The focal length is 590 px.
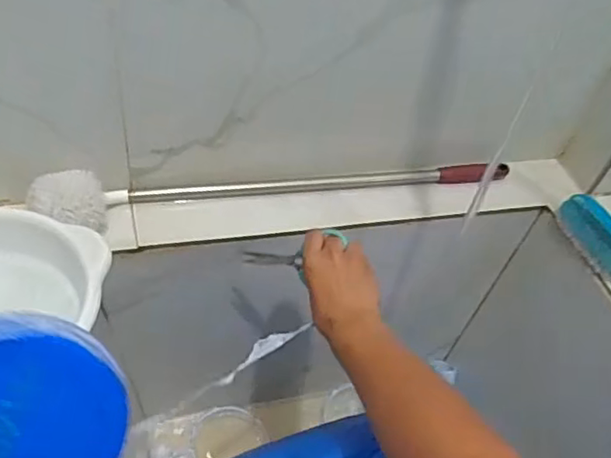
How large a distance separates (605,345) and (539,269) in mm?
137

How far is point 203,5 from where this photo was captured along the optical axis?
564mm

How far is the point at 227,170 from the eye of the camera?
2.322 feet

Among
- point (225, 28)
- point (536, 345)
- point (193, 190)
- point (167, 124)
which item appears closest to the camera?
point (225, 28)

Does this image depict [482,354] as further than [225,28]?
Yes

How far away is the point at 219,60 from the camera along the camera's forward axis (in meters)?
0.612

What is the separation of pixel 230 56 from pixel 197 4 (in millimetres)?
66

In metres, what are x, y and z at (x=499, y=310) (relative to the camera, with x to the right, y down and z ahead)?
(0.293, 0.124, 0.900)

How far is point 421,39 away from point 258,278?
1.145 ft

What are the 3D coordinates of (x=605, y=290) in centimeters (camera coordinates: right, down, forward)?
(35.4, 7.4, 70.9)

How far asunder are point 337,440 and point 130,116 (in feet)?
1.284

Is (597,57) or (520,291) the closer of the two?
(597,57)

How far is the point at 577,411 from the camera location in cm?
76.1

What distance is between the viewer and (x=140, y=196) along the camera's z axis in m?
0.684

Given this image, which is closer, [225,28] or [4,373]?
[4,373]

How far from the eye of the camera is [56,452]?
12.37 inches

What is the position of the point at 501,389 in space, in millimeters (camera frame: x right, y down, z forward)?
(297, 246, 900)

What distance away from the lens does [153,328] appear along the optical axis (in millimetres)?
737

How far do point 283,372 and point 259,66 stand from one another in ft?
1.873

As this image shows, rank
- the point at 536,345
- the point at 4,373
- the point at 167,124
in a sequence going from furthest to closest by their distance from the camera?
1. the point at 536,345
2. the point at 167,124
3. the point at 4,373

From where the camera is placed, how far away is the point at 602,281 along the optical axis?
0.710 meters

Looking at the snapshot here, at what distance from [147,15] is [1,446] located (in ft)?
1.329

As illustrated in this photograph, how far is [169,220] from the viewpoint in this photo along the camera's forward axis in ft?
2.334
